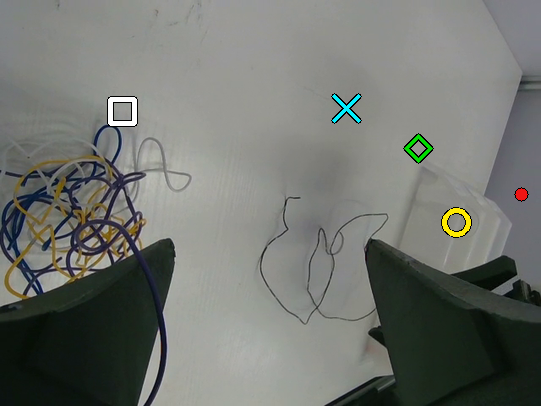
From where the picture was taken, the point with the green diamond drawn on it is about 20.5 inches away.
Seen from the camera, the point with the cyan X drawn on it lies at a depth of 14.9 inches.
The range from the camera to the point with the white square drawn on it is 8.8 inches.
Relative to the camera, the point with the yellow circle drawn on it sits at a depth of 19.6 inches.
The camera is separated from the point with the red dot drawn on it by 31.6 inches.
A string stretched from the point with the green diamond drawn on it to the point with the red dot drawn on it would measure 18.9 inches.
